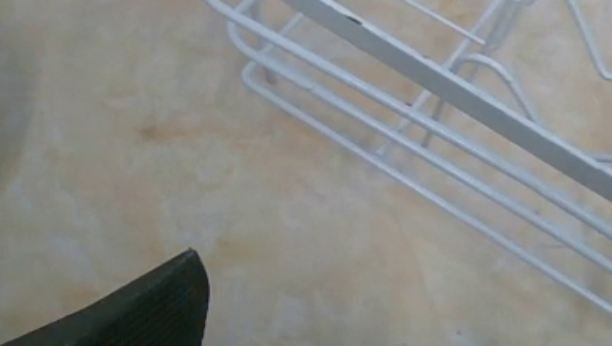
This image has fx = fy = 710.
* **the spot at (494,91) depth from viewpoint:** 0.307 meters
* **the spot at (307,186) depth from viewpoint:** 0.284 meters
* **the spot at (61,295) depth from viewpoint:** 0.263 meters
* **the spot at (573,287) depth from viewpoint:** 0.265 meters
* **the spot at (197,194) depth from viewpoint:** 0.281 meters
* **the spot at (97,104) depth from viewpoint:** 0.299 meters
